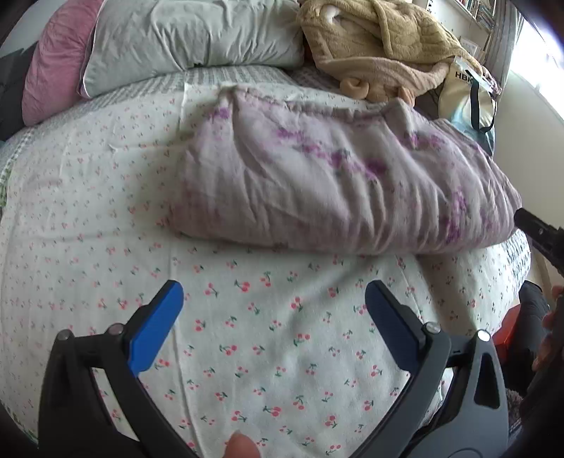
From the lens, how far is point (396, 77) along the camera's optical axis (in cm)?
44.4

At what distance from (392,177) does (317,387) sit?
0.877ft

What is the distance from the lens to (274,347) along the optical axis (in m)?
0.199

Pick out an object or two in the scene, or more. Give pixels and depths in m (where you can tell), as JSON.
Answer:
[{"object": "pink pillow", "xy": [53, 67]}, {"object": "folded lilac floral quilt", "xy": [327, 183], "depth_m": 0.246}, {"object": "grey pillow", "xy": [190, 35]}, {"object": "cherry-print sheet", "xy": [275, 338], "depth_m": 0.205}]

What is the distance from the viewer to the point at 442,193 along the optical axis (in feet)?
0.814

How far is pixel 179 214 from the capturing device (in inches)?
9.17

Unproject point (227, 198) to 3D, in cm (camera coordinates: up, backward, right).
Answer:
(2.8, -22.6, -5.0)

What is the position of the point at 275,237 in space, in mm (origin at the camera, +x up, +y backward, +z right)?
(-14, -243, 1)

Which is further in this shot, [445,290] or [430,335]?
[445,290]

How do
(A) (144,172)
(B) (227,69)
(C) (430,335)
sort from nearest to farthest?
(C) (430,335), (A) (144,172), (B) (227,69)

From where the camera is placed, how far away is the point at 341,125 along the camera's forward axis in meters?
0.347

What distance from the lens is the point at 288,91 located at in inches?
17.65

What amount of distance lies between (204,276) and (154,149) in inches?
10.16

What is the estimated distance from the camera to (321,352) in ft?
0.660

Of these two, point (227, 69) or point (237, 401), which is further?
point (227, 69)

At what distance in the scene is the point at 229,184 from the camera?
22.9 cm

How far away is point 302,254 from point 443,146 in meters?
0.309

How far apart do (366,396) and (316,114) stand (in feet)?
1.501
